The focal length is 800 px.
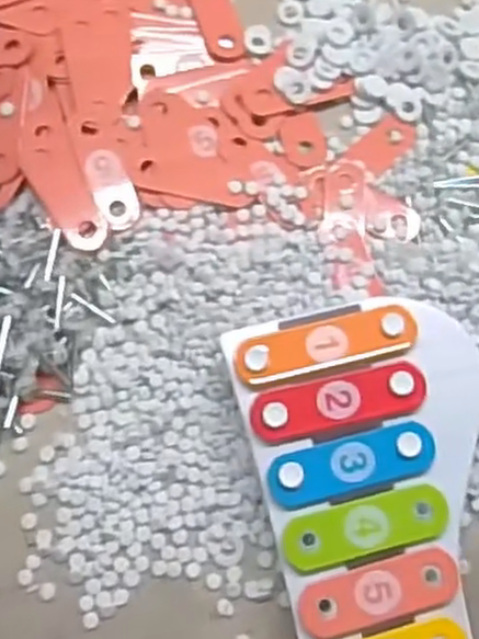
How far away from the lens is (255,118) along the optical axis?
43.6 centimetres

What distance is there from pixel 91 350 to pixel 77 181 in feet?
0.29

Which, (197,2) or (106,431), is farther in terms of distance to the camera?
(197,2)

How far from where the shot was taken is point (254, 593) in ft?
1.23

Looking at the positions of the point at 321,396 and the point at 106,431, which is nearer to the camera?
the point at 321,396

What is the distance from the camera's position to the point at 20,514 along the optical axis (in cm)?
39.8

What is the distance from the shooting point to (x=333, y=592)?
0.34 meters

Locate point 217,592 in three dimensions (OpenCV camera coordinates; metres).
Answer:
(-0.009, 0.126, 0.377)

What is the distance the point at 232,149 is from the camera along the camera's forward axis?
1.417ft

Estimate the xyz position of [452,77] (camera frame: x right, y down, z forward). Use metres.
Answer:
(0.120, -0.137, 0.437)

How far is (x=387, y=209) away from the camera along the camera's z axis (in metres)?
0.42

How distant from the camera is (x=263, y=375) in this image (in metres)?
0.37

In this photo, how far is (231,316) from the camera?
40.6cm

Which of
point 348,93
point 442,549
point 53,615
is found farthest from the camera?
point 348,93

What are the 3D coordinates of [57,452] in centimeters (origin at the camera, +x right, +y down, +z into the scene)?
(-8.6, 6.4, 40.2)

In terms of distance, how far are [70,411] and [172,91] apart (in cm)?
18.0

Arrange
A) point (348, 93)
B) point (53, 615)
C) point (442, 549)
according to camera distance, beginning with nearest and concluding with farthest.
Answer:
point (442, 549)
point (53, 615)
point (348, 93)

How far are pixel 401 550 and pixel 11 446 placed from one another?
0.636ft

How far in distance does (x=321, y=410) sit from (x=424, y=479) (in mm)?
55

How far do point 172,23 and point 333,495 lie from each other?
0.28 meters

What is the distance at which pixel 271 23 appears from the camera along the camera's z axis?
1.506 feet

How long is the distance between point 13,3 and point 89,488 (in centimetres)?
26.1

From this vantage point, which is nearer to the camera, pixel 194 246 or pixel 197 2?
pixel 194 246
